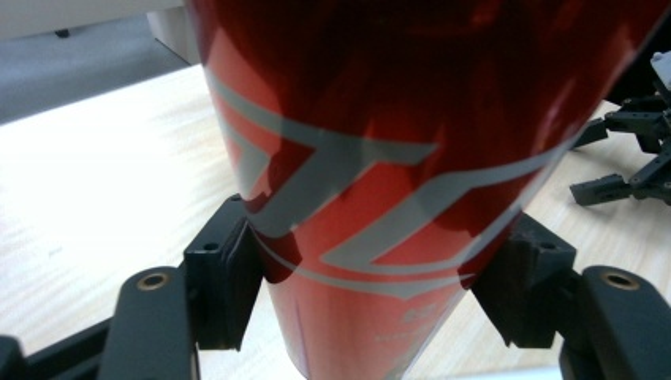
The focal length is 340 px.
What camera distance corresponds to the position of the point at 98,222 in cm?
27.9

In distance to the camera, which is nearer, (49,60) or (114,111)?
(114,111)

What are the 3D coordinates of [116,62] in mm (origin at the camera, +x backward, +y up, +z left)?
(-1736, 648, 1112)

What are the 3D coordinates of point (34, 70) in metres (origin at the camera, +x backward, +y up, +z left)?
(-1.644, 0.575, 1.450)

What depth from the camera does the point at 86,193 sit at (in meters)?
0.299

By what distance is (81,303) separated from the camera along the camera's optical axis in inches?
9.13

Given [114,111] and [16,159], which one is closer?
[16,159]

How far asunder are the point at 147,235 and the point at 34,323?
86 mm

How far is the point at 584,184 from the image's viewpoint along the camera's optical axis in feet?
1.011

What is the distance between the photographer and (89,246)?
0.863ft

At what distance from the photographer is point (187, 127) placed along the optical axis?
1.226 ft

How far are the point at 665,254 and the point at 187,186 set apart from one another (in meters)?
0.427

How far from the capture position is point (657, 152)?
33.4 cm

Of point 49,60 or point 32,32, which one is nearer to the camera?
point 32,32

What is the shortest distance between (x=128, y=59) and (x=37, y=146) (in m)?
1.747

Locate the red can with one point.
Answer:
[380, 159]

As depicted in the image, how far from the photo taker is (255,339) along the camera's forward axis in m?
0.224

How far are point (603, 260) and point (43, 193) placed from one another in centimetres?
48.5
